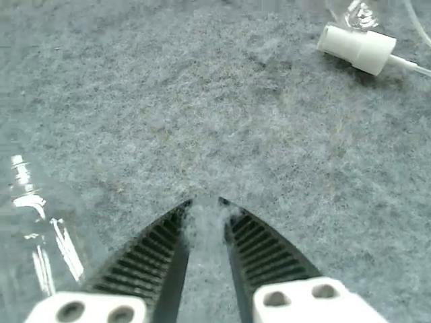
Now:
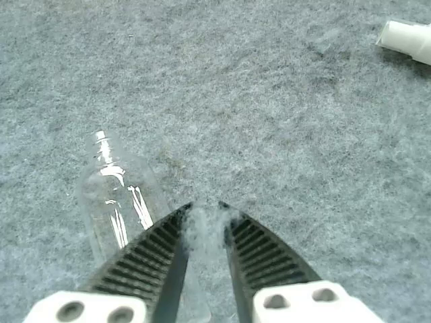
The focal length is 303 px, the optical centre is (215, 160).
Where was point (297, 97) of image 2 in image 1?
[242, 110]
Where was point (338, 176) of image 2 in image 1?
[288, 191]
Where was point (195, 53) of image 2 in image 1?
[131, 66]
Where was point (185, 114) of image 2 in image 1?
[122, 131]
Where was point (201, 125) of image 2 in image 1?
[140, 143]
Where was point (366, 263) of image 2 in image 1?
hidden
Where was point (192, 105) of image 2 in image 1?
[129, 122]
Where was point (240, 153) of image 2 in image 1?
[183, 171]
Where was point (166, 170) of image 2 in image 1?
[101, 195]
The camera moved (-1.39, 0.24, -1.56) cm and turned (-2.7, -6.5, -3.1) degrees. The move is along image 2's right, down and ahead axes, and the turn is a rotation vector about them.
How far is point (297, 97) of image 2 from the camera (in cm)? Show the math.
Same point in image 1: (242, 110)
Lens distortion: small
Corrected for the turn = (242, 110) rotated by (2.7, 6.5, 3.1) degrees = (281, 97)
Parallax in x = 281 - 297 = -16 px
Pixels from centre = 281 - 215 = 66 px
Depth = (focal length * move right - pixels from centre * move ahead) / parallax = (303 * (-1.39) - 66 * (-1.56)) / (-16) = (-421.17 - (-102.96)) / (-16) = -318.21 / (-16) = 19.9 cm
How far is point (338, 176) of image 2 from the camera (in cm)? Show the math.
Same point in image 1: (288, 191)
Lens distortion: small
Corrected for the turn = (288, 191) rotated by (2.7, 6.5, 3.1) degrees = (324, 182)
Parallax in x = 324 - 338 = -14 px
Pixels from centre = 324 - 215 = 109 px
Depth = (focal length * move right - pixels from centre * move ahead) / parallax = (303 * (-1.39) - 109 * (-1.56)) / (-14) = (-421.17 - (-170.04)) / (-14) = -251.13 / (-14) = 17.9 cm
